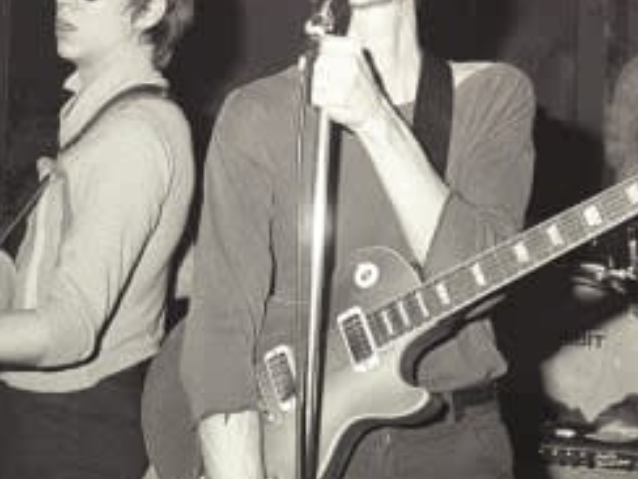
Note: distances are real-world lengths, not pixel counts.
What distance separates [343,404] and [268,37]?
11.6ft

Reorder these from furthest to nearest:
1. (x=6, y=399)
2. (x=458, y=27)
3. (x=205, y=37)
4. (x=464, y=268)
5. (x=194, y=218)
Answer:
(x=458, y=27), (x=205, y=37), (x=194, y=218), (x=6, y=399), (x=464, y=268)

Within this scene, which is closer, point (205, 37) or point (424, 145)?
point (424, 145)

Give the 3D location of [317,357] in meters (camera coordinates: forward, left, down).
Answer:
(1.86, 0.00, 0.16)

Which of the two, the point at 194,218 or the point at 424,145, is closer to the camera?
the point at 424,145

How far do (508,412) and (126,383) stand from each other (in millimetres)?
1640

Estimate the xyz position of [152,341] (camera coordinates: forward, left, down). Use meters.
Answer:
(2.95, 0.36, 0.22)

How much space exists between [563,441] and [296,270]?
6.06 ft

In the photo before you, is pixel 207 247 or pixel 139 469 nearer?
pixel 207 247

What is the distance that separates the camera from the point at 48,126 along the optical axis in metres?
4.32

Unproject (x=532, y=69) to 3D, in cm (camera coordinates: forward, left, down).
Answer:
(779, -126, -100)

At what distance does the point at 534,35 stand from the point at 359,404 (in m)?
5.99

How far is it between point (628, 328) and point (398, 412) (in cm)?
237

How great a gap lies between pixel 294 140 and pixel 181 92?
9.77ft

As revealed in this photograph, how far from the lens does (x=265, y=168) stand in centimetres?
211

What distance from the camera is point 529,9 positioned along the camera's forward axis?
7.79 metres

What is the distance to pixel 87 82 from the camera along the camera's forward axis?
3.02m

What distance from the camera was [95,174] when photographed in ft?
8.94

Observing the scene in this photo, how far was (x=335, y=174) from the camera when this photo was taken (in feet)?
7.05

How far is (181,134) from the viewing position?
2867mm

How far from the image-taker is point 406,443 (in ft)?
6.76

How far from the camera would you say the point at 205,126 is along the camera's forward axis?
195 inches

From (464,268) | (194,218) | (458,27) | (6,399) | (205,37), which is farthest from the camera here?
(458,27)
